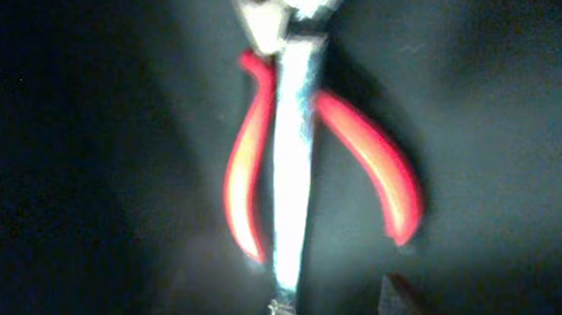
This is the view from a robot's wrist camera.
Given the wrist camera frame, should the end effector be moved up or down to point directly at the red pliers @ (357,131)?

up

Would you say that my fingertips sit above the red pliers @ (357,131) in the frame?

no

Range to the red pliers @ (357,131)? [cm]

about 12.8 centimeters

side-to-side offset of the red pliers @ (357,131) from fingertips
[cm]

right 2.5 centimeters

